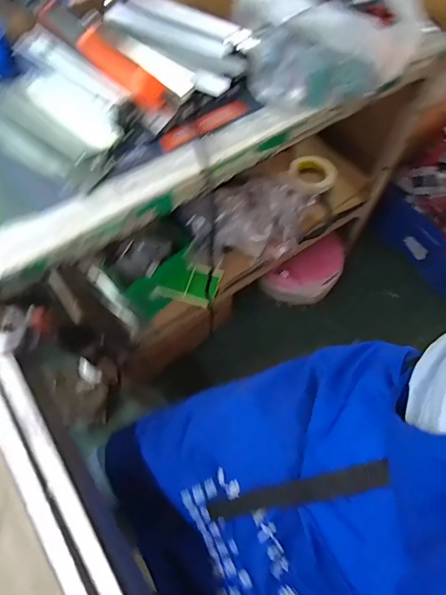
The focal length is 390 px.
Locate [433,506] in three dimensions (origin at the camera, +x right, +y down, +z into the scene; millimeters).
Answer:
(143, 142, 262)

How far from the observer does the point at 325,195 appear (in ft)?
3.039

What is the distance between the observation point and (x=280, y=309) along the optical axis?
1.164 m

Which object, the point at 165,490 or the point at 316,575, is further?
the point at 165,490

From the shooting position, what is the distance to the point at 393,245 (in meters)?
1.287

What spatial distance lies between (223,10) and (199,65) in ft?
0.321

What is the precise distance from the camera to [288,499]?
44.7cm

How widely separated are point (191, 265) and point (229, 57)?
41.3 centimetres

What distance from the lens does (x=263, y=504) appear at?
0.464 metres

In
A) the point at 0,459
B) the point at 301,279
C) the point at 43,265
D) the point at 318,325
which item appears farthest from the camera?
the point at 318,325

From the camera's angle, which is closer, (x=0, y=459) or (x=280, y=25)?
(x=0, y=459)

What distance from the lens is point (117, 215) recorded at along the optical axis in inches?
18.83

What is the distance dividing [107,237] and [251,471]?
1.110 ft

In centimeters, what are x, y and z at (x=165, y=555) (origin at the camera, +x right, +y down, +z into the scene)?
(-7.1, 32.1, 49.8)

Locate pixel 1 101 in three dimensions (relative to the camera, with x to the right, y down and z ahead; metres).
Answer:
(-0.280, -0.249, 0.507)

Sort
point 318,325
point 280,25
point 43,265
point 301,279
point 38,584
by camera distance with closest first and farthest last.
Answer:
point 38,584 < point 43,265 < point 280,25 < point 301,279 < point 318,325

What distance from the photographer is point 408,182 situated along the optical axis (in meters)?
1.150

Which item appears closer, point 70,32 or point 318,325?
point 70,32

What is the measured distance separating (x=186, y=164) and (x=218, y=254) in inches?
15.00

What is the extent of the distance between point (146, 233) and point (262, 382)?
0.400m

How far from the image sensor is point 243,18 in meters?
0.540

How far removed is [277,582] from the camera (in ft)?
1.468

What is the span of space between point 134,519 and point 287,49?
0.664 metres
